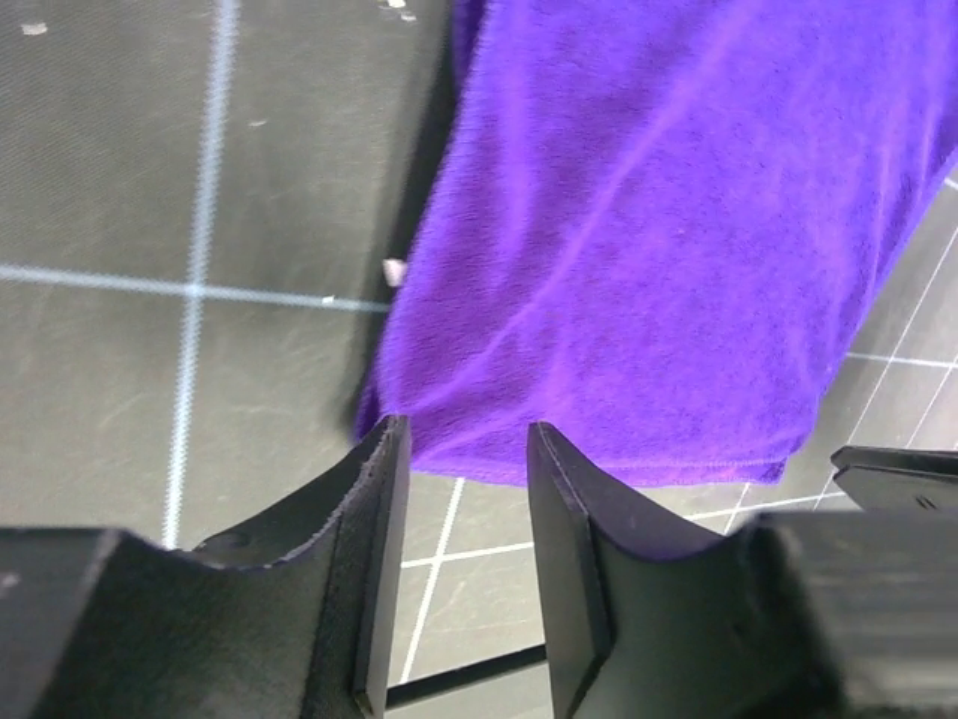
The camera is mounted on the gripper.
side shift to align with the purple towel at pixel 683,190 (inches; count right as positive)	3.2
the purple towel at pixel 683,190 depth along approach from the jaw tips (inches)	4.4
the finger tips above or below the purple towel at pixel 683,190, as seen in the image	below
